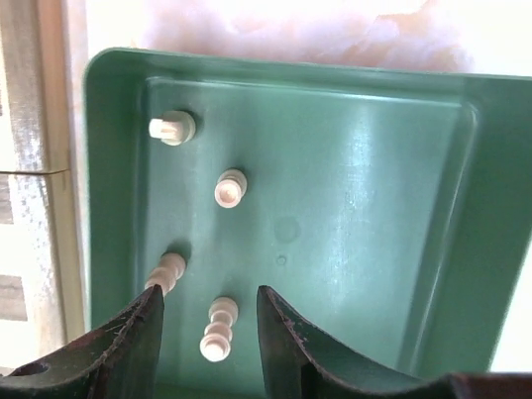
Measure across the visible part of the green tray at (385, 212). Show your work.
Actual span ≈ 18.2 cm
Edges: (90, 214), (525, 246)
Span in the image = √((525 − 90)² + (246 − 214)²) = 436 px
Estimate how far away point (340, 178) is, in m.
0.208
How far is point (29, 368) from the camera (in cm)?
7.3
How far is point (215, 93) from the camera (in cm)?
20.3
